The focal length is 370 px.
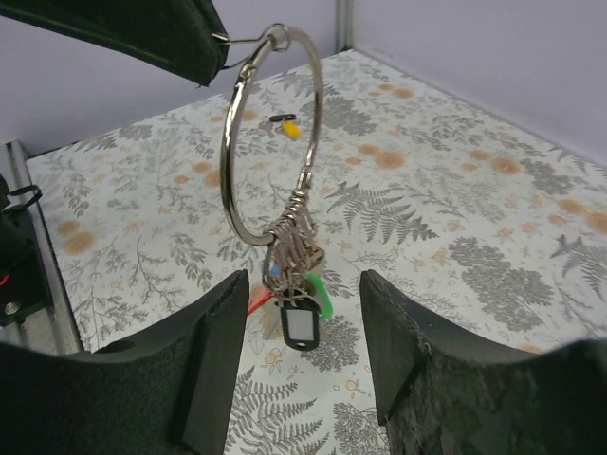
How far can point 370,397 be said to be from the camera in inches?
13.19

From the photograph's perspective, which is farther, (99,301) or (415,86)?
(415,86)

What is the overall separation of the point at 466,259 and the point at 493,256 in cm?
3.4

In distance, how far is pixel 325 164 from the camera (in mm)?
571

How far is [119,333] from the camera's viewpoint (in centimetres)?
38.8

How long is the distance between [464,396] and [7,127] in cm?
82.1

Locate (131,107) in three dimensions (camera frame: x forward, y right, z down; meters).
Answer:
(0.729, -0.347, -0.246)

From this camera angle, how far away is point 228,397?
110 millimetres

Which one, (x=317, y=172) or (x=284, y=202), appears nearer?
(x=284, y=202)

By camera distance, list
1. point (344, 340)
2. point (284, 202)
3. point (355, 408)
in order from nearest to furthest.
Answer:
1. point (355, 408)
2. point (344, 340)
3. point (284, 202)

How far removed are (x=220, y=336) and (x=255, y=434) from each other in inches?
10.40

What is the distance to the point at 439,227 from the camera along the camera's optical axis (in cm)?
47.5

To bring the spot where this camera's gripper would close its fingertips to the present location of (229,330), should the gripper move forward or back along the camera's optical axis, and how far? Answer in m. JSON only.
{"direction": "back", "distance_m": 0.040}

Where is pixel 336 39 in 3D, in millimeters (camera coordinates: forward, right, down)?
(906, 72, -473)

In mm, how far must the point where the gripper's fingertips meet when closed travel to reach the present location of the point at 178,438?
84

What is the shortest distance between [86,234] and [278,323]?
29.5cm

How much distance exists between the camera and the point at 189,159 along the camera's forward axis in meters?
0.594

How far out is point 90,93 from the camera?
675 mm

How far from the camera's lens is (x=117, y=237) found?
483 millimetres

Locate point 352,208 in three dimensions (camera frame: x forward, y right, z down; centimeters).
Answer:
(50.4, 6.2, -3.2)

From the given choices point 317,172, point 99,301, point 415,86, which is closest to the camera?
point 99,301

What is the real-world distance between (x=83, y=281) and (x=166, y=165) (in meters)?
0.226

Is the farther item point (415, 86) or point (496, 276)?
point (415, 86)

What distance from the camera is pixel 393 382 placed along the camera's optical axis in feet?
0.308

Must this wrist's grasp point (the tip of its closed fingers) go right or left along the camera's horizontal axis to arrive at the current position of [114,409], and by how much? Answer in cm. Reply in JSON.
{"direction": "left", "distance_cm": 2.7}

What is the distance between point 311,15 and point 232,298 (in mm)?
883

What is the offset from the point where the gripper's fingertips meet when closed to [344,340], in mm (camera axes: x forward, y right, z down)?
(224, 39, 91)
